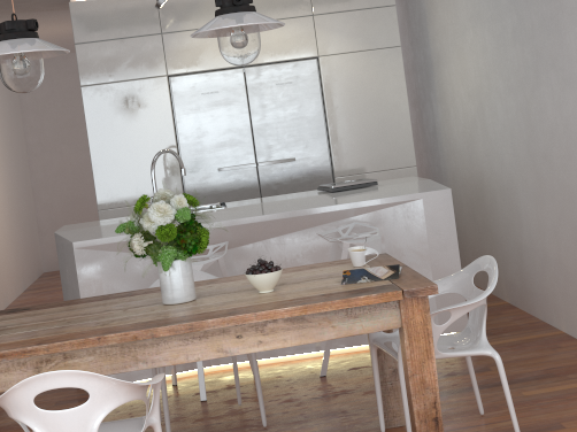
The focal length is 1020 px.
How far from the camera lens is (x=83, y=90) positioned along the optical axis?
24.3 ft

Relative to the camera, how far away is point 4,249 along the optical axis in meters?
9.86

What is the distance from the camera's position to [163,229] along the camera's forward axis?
3.86m

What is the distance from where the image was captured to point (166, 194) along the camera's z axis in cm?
390

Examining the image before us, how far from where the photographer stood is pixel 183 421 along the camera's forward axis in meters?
5.01

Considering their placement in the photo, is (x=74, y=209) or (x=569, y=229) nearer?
(x=569, y=229)

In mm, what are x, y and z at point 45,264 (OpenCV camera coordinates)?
(-2843, 565, 12047)

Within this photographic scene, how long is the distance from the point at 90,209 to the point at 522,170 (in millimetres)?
7086

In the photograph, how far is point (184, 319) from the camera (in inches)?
140

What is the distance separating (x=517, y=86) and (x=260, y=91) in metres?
2.29

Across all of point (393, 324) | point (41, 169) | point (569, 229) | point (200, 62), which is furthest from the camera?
point (41, 169)

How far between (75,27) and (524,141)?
3.41 metres

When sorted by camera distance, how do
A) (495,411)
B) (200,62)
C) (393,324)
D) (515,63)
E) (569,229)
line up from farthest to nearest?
(200,62) → (515,63) → (569,229) → (495,411) → (393,324)

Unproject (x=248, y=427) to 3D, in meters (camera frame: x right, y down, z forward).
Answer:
(-0.18, 0.97, 4.75)

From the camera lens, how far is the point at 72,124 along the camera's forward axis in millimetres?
11947

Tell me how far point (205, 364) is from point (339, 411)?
1.25 m

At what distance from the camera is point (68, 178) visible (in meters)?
12.0

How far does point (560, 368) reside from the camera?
5.01 meters

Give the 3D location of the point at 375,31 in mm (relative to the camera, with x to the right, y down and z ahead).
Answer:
(653, -1387, 7585)

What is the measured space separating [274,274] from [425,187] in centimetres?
227

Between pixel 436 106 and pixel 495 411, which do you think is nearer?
pixel 495 411

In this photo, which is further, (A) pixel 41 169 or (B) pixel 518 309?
(A) pixel 41 169

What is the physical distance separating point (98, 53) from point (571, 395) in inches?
172
